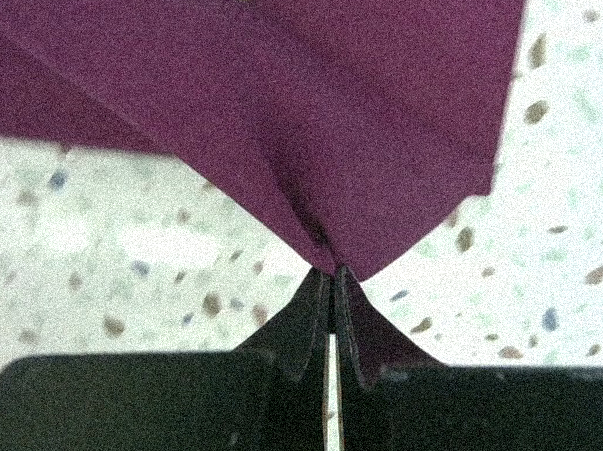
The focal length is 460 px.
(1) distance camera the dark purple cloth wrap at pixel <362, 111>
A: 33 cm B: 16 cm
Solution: A
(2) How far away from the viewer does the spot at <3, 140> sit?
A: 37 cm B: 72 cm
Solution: A
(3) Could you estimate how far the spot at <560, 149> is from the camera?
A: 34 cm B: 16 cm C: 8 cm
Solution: A
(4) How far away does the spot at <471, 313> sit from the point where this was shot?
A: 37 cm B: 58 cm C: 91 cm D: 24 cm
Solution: A
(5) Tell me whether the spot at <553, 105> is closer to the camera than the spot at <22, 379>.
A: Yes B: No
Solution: B
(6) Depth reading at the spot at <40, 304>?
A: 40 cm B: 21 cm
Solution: A
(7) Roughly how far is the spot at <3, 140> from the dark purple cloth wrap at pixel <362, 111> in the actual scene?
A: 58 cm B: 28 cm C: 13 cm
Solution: B
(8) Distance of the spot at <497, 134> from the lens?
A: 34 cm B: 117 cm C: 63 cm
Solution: A
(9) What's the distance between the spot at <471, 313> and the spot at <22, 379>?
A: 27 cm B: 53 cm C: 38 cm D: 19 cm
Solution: C
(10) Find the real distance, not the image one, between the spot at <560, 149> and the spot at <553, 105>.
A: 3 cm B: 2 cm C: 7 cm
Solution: A
